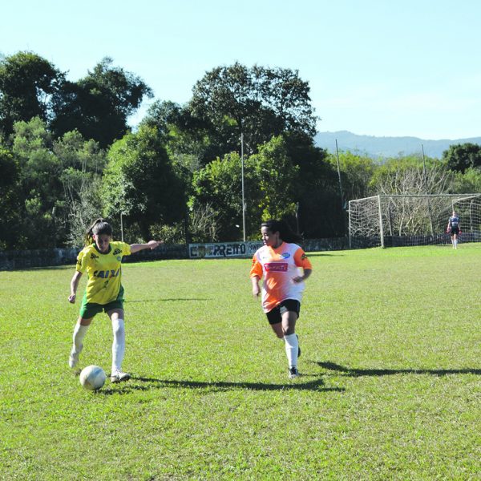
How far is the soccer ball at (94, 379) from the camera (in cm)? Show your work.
Endpoints: (79, 377), (106, 377)
True size ≈ 32.1 cm
Apparent size = 106 − 79 = 27 px
Focal length ≈ 600 px
Distance from the camera = focal length × true size ÷ apparent size = 600 × 32.1 ÷ 27 = 713.3 cm
